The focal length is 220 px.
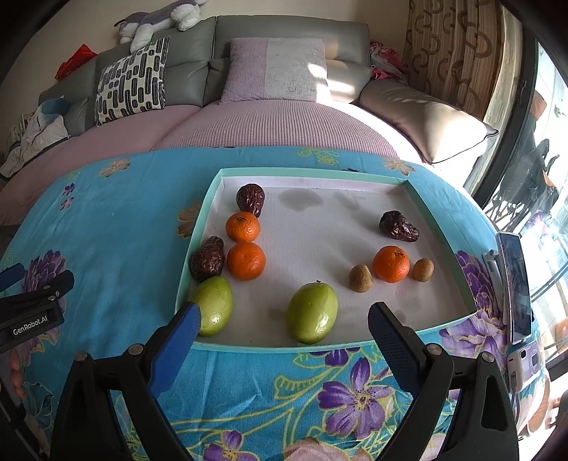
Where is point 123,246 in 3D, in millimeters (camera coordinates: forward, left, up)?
(223, 203, -4)

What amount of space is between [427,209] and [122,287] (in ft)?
1.305

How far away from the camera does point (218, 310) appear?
6.06 inches

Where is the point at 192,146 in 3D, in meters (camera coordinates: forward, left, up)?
(0.429, 0.206, 0.221)

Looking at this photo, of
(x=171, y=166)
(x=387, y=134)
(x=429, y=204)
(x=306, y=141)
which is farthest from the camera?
(x=387, y=134)

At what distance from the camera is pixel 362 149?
463 millimetres

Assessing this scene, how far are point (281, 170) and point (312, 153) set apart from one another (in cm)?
13.0

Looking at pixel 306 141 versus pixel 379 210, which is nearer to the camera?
pixel 379 210

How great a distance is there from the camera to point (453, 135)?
40.8cm

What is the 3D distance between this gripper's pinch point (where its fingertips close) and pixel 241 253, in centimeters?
7.6

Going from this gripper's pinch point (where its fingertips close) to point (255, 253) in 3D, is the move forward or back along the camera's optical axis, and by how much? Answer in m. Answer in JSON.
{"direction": "forward", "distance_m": 0.063}

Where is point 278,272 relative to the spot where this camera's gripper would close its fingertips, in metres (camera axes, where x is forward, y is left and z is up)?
(0.084, 0.005, 0.008)

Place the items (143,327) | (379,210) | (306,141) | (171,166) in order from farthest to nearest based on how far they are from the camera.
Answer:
(306,141) → (171,166) → (379,210) → (143,327)

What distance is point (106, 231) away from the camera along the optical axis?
0.780 feet

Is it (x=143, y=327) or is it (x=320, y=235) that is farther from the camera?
(x=320, y=235)

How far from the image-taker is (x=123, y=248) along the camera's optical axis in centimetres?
22.3

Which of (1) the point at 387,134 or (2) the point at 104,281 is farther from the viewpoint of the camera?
(1) the point at 387,134

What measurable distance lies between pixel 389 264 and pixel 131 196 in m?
0.377

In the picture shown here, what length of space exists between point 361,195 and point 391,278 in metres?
0.155

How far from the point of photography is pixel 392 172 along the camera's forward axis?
366 millimetres

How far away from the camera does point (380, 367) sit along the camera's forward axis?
0.154 meters

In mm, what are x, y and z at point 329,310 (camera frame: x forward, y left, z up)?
(155, -35, -50)

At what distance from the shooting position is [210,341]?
0.164m

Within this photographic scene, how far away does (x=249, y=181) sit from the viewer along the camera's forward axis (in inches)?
11.72

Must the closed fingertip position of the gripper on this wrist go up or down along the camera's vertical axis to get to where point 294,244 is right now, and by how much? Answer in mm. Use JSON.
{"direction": "up", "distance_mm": 36}

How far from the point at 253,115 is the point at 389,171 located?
37.5cm

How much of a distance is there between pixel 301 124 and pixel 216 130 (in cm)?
20.8
